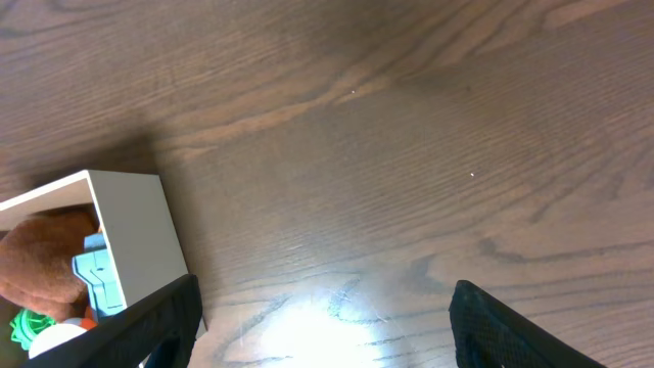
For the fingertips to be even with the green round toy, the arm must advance seventeen centimetres.
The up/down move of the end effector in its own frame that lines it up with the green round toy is twenty centimetres down.
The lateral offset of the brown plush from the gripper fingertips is twenty-six centimetres to the left.
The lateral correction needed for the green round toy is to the left.
